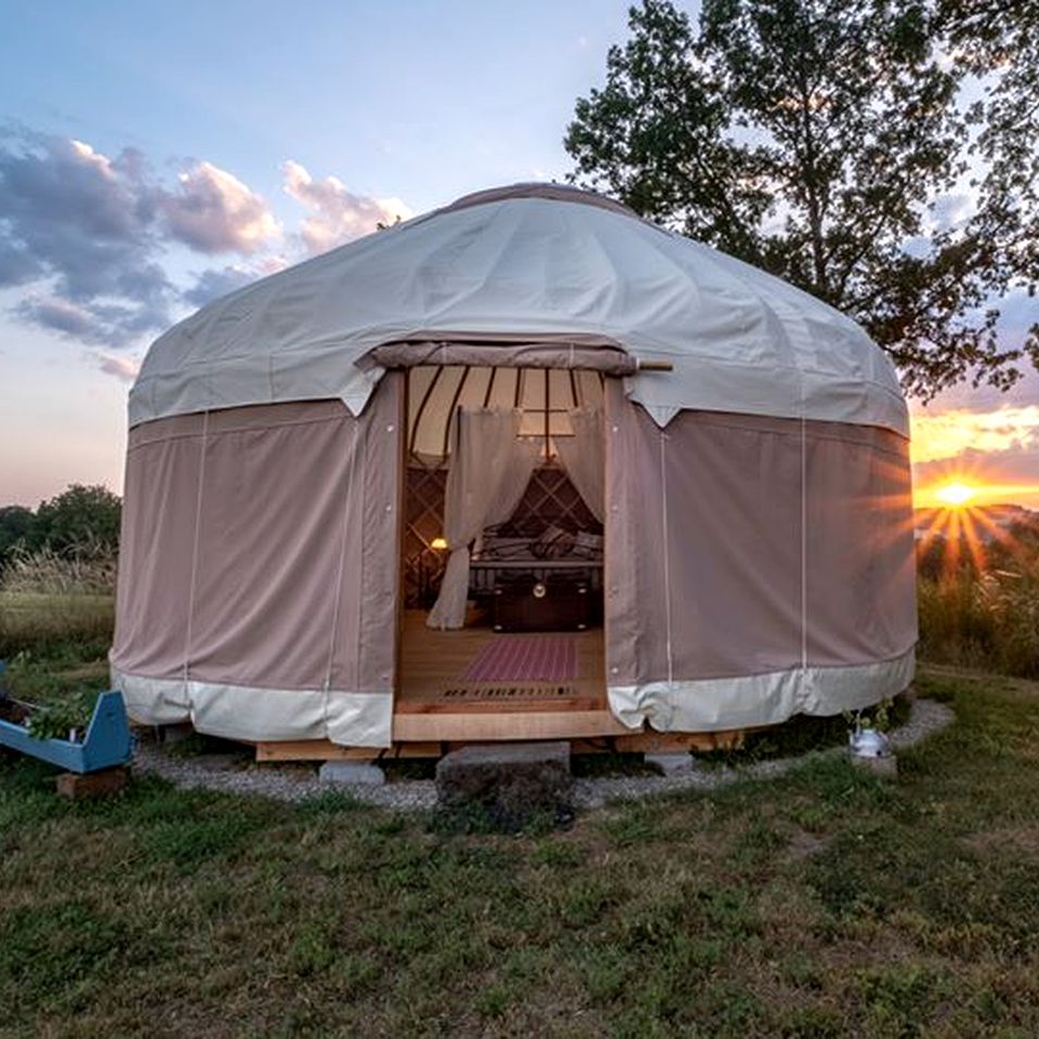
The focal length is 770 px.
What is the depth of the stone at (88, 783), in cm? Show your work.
Edges: (55, 787), (130, 779)
Actual size: about 28.6 cm
Size in pixels = sqrt((130 - 55)^2 + (787 - 779)^2) = 75 px
Distance from the camera = focal length * actual size / size in pixels = 770 * 28.6 / 75 = 293.6 cm
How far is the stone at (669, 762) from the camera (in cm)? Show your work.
Edges: (645, 761), (694, 760)
Actual size: about 21.3 cm
Size in pixels = sqrt((694 - 645)^2 + (761 - 760)^2) = 49 px
Distance from the camera = focal length * actual size / size in pixels = 770 * 21.3 / 49 = 334.7 cm
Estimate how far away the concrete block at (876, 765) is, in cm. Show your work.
Edges: (851, 764), (897, 762)
Actual size: about 19.4 cm
Size in pixels = sqrt((897 - 851)^2 + (764 - 762)^2) = 46 px
Distance from the camera = focal length * actual size / size in pixels = 770 * 19.4 / 46 = 324.7 cm
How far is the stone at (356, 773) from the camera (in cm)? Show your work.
Edges: (318, 772), (385, 775)
Actual size: about 27.9 cm
Size in pixels = sqrt((385 - 318)^2 + (775 - 772)^2) = 67 px
Distance from the camera = focal length * actual size / size in pixels = 770 * 27.9 / 67 = 320.6 cm
